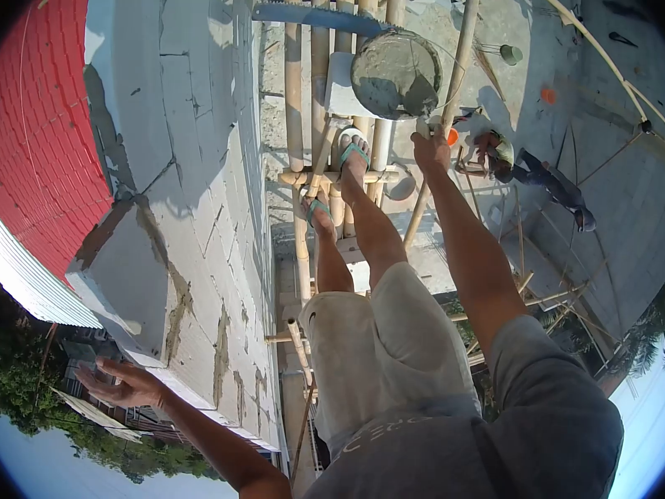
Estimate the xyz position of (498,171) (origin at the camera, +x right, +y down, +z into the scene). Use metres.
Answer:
(1.804, -0.858, 2.268)

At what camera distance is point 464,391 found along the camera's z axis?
1.352 ft

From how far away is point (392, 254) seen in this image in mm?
614

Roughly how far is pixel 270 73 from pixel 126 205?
6.590 feet

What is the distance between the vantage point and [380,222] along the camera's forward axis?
67.3cm

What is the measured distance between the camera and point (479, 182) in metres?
2.783

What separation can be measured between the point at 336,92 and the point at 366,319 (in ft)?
2.031

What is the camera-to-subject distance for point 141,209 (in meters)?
0.382

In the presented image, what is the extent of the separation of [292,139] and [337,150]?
15.9 centimetres

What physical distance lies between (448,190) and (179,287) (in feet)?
2.023

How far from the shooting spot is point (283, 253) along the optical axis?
300.1 centimetres

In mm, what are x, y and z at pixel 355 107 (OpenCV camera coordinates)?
(66, -418, 668)

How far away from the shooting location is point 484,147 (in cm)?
218.2

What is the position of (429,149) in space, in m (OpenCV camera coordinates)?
(0.192, -0.199, 0.457)

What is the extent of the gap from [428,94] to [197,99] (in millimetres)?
660

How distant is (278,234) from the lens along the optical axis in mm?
2811

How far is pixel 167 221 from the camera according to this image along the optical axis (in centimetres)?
48.9

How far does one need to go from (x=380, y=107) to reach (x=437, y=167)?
0.774 feet
